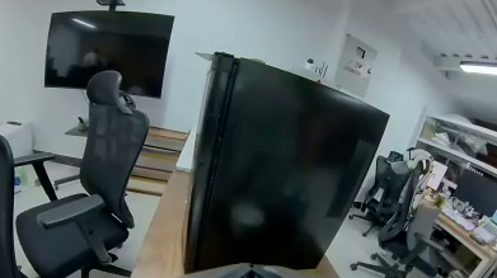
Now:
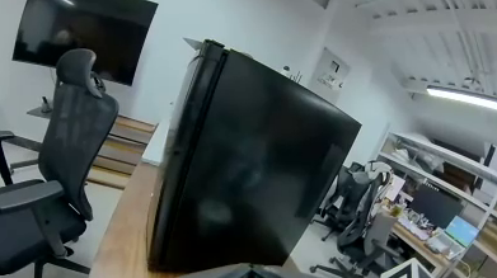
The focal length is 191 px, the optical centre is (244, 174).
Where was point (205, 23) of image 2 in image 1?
[222, 28]
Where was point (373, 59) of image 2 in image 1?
[399, 39]
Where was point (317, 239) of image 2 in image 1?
[357, 235]
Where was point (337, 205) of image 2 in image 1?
[377, 197]
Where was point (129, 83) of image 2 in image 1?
[157, 95]
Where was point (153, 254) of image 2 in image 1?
[188, 258]
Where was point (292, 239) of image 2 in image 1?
[327, 237]
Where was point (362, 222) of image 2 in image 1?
[404, 215]
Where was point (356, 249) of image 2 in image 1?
[398, 244]
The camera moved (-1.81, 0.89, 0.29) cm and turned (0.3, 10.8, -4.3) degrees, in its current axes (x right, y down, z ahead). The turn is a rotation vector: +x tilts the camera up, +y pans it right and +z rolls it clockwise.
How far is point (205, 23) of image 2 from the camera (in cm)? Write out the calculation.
Same point in image 1: (222, 28)
Lens distortion: too large to triangulate
Depth ≈ 150.5 cm
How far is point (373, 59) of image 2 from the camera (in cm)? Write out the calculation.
Same point in image 1: (399, 39)
Lens distortion: too large to triangulate
Depth ≈ 206.8 cm
